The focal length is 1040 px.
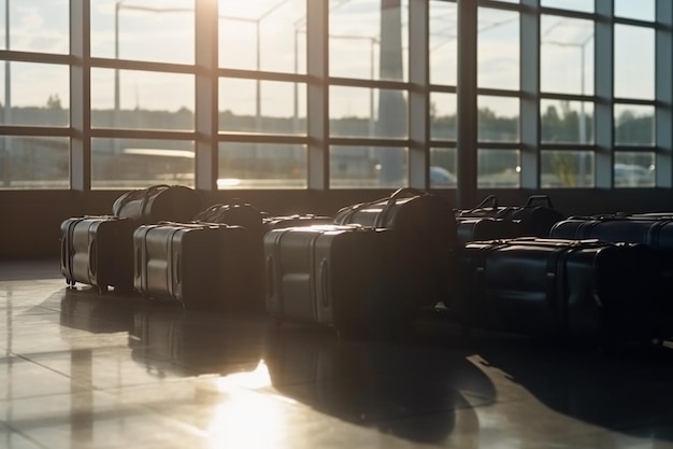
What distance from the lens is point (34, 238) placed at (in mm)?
16781

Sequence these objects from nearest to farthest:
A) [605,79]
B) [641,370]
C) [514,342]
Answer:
[641,370] → [514,342] → [605,79]

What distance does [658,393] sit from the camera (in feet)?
17.5

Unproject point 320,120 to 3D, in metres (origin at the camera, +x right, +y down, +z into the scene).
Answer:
(-0.29, -1.96, 19.56)

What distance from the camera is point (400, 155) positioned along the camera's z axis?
21.1 m

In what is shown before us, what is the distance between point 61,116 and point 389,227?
10892mm

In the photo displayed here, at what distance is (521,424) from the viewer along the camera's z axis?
455 cm

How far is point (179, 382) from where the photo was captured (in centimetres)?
561

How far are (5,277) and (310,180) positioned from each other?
8.00 m

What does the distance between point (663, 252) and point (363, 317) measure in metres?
2.09

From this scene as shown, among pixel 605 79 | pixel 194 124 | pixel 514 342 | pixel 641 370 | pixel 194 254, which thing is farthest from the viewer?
pixel 605 79

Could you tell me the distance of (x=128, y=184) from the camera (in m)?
18.0

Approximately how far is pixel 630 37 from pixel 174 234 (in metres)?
17.7

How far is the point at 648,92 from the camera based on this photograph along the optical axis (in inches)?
977

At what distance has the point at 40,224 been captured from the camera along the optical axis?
16828mm

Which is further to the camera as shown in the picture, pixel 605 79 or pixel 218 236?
pixel 605 79

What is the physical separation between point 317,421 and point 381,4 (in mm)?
17363

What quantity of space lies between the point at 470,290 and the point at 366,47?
13.9 meters

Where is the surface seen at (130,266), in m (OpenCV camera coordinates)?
(-2.16, 0.44, 10.93)

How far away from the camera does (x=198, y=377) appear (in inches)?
228

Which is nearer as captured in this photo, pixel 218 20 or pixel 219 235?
pixel 219 235

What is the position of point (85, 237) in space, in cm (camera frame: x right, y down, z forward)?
(-269, 14, 1118)

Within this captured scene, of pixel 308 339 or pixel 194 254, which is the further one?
pixel 194 254
